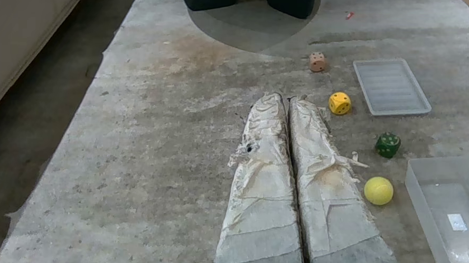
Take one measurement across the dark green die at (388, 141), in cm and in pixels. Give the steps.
Actual size ≈ 6.5 cm
Endpoints: (382, 156), (393, 133)
Apparent size = √((393 - 382)² + (156 - 133)²) = 25 px
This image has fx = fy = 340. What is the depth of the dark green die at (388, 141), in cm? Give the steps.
Depth = focal length · actual size / apparent size = 340 · 6.5 / 25 = 88.4 cm
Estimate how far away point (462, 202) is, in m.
0.801
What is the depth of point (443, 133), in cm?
95.1
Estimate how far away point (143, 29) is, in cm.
147.3
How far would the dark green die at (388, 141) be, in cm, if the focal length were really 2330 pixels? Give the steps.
Depth = focal length · actual size / apparent size = 2330 · 6.5 / 25 = 605.8 cm
